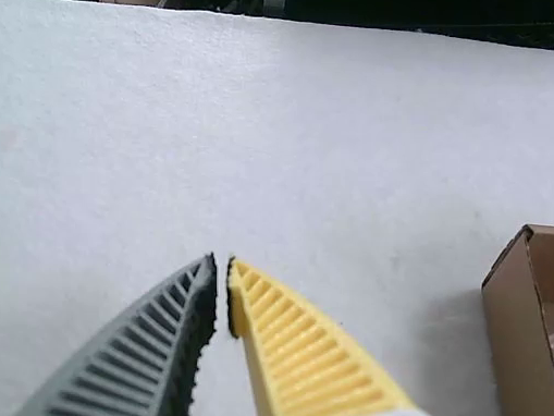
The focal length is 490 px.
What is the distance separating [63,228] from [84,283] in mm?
40

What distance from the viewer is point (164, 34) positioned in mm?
397

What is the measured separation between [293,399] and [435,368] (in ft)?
0.522

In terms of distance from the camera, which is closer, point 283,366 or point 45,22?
point 283,366

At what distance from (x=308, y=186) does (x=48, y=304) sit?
0.154 m

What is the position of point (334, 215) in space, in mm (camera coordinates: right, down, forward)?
(33, 4, 281)

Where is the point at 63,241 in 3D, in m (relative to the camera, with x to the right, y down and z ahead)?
(-0.114, 0.018, 0.258)

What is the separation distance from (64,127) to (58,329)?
148 millimetres

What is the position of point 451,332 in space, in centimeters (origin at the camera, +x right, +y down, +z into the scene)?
(8.2, 5.9, 23.8)

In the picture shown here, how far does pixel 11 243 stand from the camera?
25.6 centimetres

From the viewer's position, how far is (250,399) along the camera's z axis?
209mm

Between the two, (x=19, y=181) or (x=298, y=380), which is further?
(x=19, y=181)

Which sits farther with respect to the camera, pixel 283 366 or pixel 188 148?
pixel 188 148

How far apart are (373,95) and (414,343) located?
0.191m

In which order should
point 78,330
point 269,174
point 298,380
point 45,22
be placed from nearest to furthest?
point 298,380
point 78,330
point 269,174
point 45,22

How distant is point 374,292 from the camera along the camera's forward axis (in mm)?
249

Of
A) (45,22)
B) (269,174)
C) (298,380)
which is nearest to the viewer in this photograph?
(298,380)

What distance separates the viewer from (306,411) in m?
0.084

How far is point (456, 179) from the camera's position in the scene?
0.306 m

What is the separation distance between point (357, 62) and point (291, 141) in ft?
0.353

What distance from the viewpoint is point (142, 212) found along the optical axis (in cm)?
27.4

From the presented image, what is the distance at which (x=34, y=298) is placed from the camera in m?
0.235

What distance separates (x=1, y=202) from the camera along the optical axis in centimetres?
27.4
